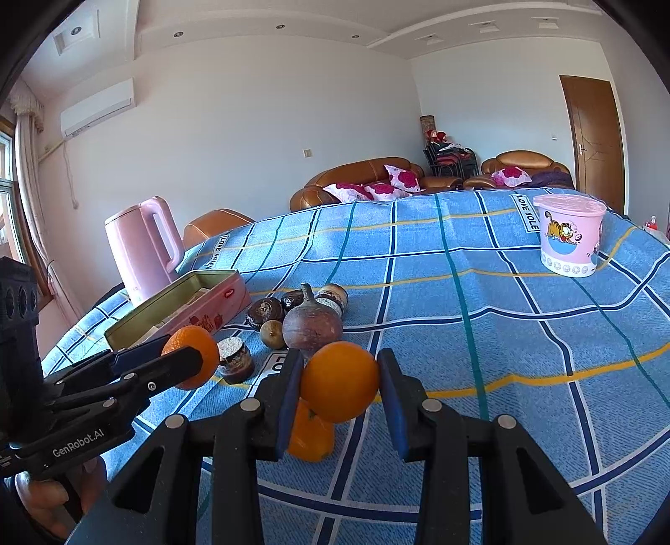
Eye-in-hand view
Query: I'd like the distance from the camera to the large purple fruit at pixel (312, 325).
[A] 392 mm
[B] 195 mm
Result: [B]
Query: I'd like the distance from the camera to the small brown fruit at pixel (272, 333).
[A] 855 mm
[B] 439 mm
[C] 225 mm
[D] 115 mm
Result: [C]
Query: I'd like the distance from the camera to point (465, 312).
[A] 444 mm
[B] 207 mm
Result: [B]
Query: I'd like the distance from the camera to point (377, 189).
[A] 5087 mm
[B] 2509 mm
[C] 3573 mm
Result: [B]
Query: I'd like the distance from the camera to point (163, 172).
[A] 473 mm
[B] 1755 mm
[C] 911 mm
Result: [B]
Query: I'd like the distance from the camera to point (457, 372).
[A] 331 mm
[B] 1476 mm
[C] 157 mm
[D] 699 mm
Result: [C]
